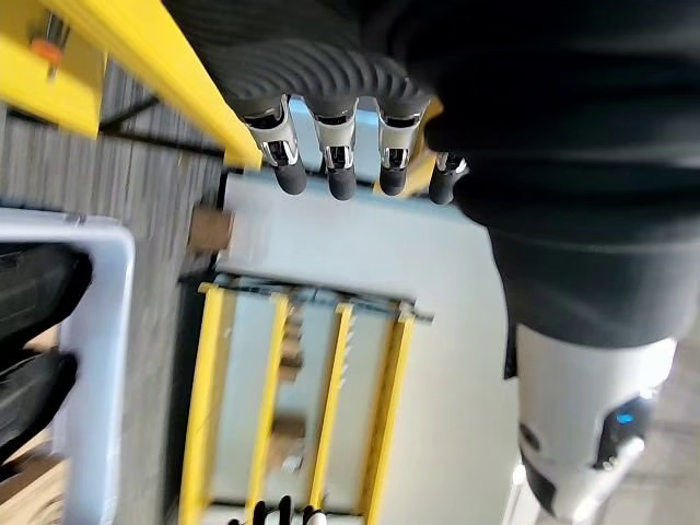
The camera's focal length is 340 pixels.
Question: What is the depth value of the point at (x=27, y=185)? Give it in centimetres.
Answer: Around 76.9 centimetres.

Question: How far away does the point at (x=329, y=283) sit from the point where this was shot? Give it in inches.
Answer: Around 72.2 inches.

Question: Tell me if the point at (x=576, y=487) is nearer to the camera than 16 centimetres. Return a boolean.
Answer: True

